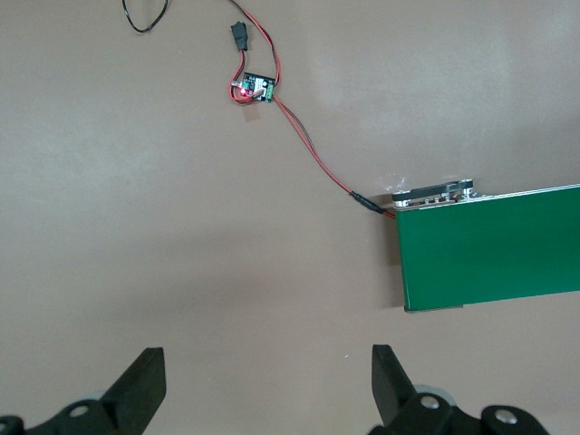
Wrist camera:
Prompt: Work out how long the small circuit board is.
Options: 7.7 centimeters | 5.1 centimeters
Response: 5.1 centimeters

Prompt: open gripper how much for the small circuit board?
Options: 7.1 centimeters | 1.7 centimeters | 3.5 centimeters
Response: 3.5 centimeters

